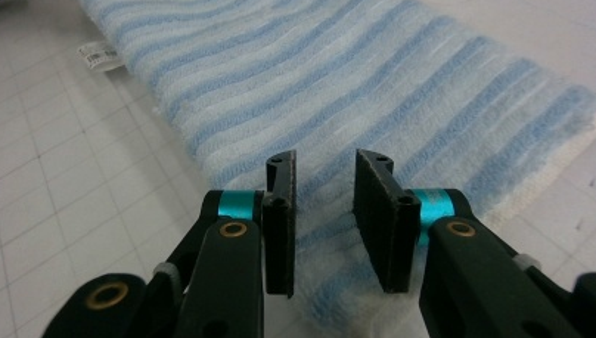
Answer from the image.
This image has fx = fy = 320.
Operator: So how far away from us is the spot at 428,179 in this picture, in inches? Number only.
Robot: 4.1
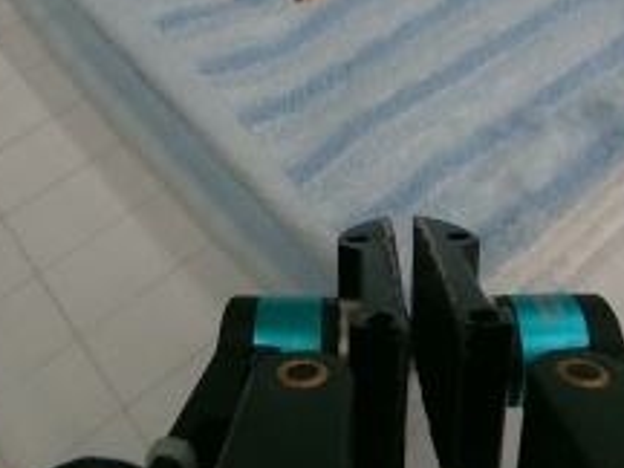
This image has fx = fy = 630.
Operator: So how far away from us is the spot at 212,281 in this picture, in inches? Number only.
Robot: 5.3
